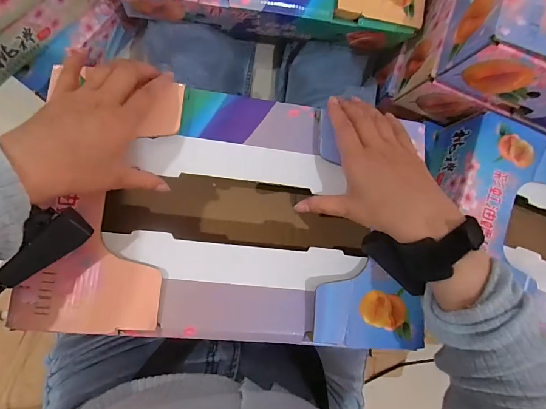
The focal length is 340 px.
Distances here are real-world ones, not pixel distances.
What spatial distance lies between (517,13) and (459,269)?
10.69 inches

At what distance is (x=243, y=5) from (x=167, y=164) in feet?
0.760

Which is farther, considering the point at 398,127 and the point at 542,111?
the point at 542,111

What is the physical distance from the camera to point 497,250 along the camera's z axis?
1.472ft

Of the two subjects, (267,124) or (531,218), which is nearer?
(267,124)

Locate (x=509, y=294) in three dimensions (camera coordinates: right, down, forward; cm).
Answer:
(18.5, 7.1, 27.7)

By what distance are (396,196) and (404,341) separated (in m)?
0.160

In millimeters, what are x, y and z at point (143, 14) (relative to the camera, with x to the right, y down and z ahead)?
(-175, -257, 452)

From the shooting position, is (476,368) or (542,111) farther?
(542,111)

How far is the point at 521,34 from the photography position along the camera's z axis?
357 millimetres

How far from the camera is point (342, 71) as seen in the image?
536 millimetres

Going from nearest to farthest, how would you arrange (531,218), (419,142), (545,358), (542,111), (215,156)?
(545,358) → (215,156) → (419,142) → (542,111) → (531,218)

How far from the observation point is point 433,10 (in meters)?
0.505

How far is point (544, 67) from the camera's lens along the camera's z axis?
14.66 inches

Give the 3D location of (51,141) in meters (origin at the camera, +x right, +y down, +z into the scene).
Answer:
(-0.158, -0.045, 0.235)

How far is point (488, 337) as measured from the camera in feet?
0.881

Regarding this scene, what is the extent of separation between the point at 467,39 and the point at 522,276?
29.9 cm

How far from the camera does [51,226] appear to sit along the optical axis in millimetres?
249

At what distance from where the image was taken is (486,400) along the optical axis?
28.0cm

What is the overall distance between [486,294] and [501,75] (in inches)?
10.58

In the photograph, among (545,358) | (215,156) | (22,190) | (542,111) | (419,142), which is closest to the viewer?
(22,190)

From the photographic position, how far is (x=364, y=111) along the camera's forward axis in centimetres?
36.2

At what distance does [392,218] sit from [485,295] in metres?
0.089
